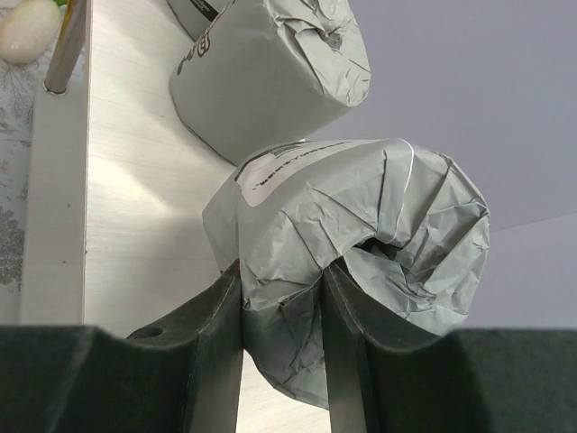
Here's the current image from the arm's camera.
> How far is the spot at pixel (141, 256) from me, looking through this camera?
Close to 21.7 cm.
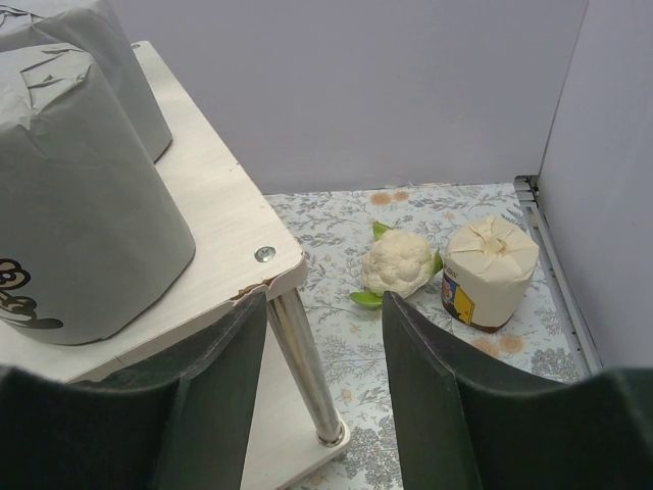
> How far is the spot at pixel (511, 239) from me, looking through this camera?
Close to 51.8 cm.
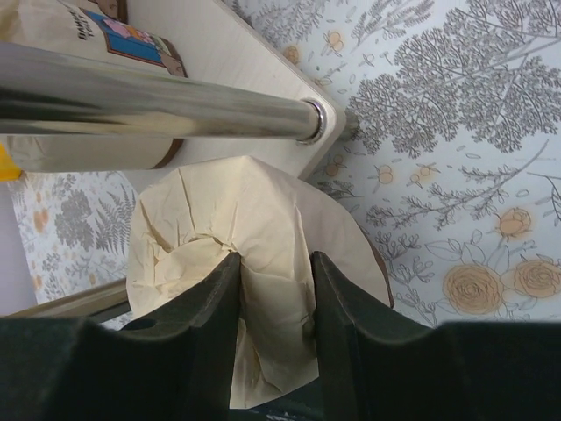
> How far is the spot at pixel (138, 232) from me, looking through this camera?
Close to 16.2 cm.
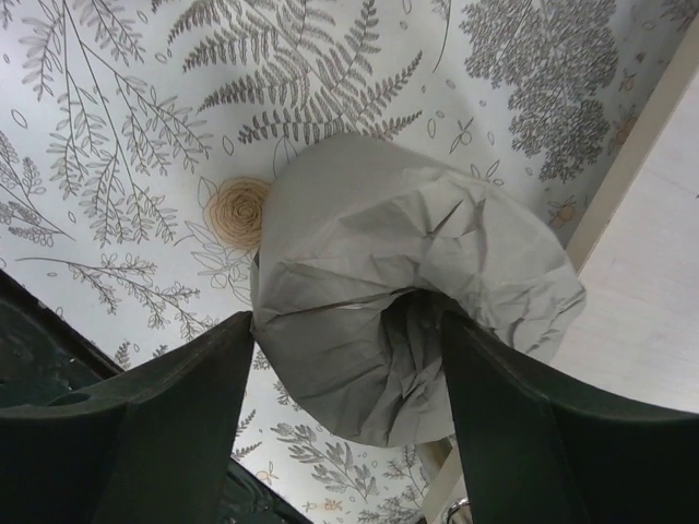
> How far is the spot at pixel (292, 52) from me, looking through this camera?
Close to 20.0 cm.
